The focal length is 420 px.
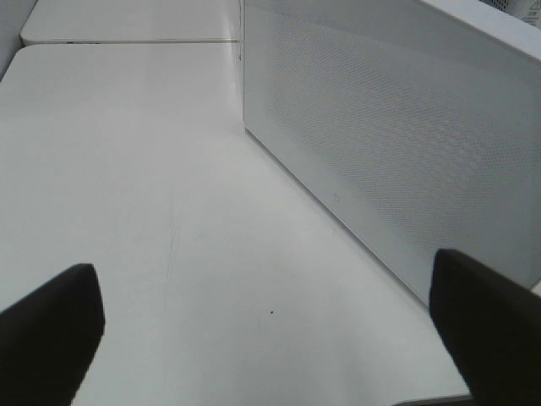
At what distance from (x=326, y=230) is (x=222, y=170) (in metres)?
0.15

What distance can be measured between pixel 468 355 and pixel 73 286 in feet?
0.33

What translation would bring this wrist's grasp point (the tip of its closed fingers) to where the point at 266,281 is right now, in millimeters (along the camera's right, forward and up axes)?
(-2, 288, -63)

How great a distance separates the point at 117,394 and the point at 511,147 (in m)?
0.34

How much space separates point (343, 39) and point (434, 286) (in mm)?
256

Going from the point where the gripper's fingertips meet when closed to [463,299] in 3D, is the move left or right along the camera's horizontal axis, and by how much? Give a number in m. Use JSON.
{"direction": "right", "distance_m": 0.048}

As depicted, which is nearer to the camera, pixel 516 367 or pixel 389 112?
pixel 516 367

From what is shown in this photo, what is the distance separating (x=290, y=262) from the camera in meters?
0.42

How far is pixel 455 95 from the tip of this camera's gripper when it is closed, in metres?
0.21

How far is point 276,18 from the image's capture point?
392 millimetres

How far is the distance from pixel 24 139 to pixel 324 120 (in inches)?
15.00

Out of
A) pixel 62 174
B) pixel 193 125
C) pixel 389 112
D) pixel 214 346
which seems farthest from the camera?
pixel 193 125

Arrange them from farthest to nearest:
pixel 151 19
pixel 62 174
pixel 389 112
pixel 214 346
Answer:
pixel 151 19
pixel 62 174
pixel 214 346
pixel 389 112

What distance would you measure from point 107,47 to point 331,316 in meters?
0.55

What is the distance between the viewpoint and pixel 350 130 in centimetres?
37.2

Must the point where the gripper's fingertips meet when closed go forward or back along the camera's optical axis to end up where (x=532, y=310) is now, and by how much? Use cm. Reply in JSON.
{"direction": "back", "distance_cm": 3.6}

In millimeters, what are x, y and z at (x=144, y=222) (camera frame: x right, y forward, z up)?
(-134, 450, -41)

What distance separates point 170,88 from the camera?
24.04 inches

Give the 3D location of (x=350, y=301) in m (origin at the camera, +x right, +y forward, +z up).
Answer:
(0.077, 0.398, -0.111)

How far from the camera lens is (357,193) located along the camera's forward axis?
0.41m

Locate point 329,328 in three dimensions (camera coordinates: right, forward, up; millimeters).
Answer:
(55, 379, -130)

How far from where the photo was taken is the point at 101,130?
544 mm

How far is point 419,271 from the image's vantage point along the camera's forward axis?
38.2 cm

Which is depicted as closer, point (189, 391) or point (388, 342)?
point (189, 391)

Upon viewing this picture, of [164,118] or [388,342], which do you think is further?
[164,118]

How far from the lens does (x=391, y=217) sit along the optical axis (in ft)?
1.24

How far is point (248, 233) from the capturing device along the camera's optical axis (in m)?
0.45
